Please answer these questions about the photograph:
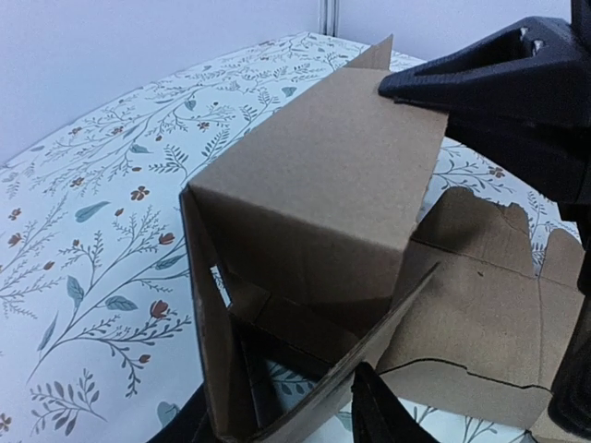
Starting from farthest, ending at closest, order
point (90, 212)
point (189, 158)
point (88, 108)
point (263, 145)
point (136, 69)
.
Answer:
1. point (136, 69)
2. point (88, 108)
3. point (189, 158)
4. point (90, 212)
5. point (263, 145)

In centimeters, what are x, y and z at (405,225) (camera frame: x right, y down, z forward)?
(2.4, 0.2, 6.4)

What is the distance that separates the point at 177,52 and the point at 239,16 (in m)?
0.131

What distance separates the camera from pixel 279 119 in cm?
10.3

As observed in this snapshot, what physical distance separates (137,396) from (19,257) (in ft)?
0.528

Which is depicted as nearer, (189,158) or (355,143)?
(355,143)

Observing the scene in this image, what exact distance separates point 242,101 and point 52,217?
9.23 inches

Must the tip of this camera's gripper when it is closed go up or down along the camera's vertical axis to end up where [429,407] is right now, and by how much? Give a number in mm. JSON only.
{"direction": "down", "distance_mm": 40}

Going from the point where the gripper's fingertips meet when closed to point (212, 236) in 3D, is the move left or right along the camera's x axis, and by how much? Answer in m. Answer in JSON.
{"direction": "left", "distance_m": 0.025}

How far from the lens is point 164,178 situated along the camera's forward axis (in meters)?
0.245

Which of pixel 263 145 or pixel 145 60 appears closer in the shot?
pixel 263 145

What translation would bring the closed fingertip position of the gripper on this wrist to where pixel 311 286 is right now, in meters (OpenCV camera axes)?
(0.005, -0.034, -0.009)

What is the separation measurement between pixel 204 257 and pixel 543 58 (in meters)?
0.118

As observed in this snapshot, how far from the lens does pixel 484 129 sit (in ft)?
0.291

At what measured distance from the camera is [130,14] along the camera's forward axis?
1.069ft

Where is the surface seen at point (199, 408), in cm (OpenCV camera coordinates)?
(-2.3, 4.7, 6.5)

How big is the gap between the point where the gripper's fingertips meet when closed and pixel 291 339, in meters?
0.036

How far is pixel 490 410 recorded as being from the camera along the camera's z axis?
0.110m

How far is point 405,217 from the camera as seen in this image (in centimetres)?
6.5

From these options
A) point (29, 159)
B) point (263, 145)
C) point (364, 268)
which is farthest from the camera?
point (29, 159)

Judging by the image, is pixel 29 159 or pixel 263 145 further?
pixel 29 159

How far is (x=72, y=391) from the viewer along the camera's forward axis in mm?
123

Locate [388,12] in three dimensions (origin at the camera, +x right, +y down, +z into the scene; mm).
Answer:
(189, -403, 513)

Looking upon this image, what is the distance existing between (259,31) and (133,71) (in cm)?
25.0

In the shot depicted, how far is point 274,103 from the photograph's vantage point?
333 millimetres

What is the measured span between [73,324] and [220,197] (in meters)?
0.151

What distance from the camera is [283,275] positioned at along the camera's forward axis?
0.088 metres
